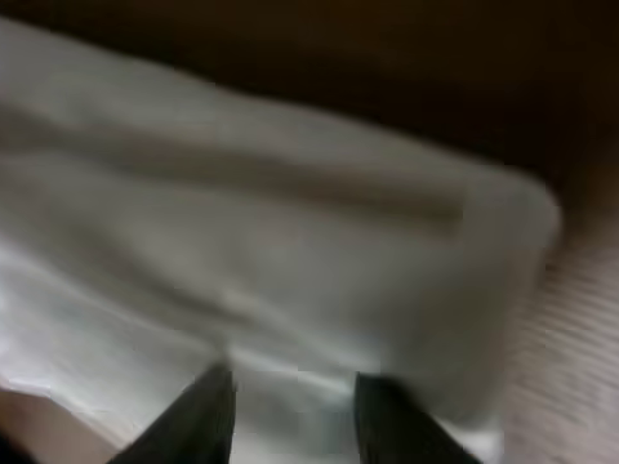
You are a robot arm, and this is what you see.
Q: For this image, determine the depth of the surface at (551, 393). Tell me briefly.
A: The depth of the surface at (551, 393) is 9.2 centimetres.
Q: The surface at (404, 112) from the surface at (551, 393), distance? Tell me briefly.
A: As the crow flies, the surface at (404, 112) to the surface at (551, 393) is 6.9 centimetres.
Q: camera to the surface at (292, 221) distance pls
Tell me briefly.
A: The range from the camera to the surface at (292, 221) is 9.5 centimetres.
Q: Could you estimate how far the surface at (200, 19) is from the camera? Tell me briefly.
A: The estimated depth of the surface at (200, 19) from the camera is 8.8 centimetres.
